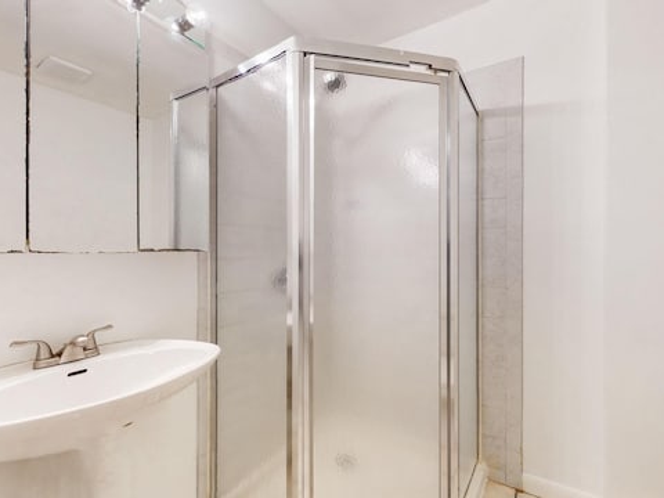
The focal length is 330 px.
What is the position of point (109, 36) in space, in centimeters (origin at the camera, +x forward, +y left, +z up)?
(106, 69, 66)

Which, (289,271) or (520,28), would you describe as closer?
(289,271)

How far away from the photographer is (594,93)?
1284 mm

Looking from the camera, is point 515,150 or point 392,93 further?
point 515,150

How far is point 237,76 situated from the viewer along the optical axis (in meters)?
1.22

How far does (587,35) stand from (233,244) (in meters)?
1.65

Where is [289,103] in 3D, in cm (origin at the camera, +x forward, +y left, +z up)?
(105, 13, 46)

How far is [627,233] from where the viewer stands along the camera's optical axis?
1160mm

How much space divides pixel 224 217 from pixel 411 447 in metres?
1.06

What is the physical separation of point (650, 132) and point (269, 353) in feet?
5.07

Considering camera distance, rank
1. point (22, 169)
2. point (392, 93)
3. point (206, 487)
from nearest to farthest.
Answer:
point (22, 169) → point (392, 93) → point (206, 487)

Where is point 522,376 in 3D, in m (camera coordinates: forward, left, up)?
(1.44, -0.86, -0.58)

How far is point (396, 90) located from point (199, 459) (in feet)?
5.02

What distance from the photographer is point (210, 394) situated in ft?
4.28

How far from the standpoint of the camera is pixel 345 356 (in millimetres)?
1092

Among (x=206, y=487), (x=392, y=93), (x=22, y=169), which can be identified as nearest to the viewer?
(x=22, y=169)

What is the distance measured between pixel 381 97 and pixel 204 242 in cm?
82

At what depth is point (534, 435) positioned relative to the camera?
142cm

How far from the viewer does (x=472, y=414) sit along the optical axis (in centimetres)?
142

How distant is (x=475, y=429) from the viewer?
1.47m

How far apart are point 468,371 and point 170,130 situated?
1.46m

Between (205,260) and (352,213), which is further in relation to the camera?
(205,260)

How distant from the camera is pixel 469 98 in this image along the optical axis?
1.35 meters
